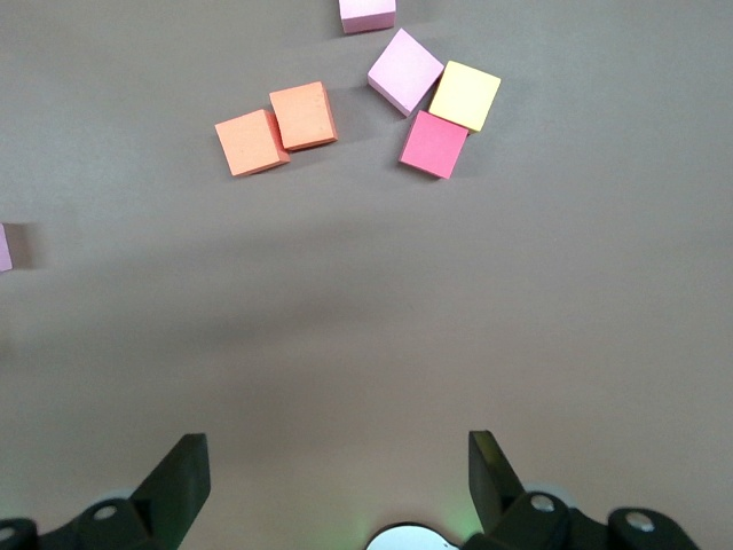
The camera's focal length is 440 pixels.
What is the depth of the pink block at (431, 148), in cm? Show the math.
Physical size ≈ 5.8 cm
Endpoints: (423, 170), (443, 121)
Size in pixels = √((443 - 423)² + (170 - 121)²) = 53 px
Depth = focal length · physical size / size in pixels = 440 · 5.8 / 53 = 48.2 cm
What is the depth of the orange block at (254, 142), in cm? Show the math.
Physical size ≈ 6.6 cm
Endpoints: (224, 152), (279, 134)
Size in pixels = √((279 - 224)² + (152 - 134)²) = 58 px
Depth = focal length · physical size / size in pixels = 440 · 6.6 / 58 = 50.1 cm
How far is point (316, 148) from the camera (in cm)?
56.4
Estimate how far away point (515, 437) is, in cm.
65.2
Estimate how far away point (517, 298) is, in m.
0.601
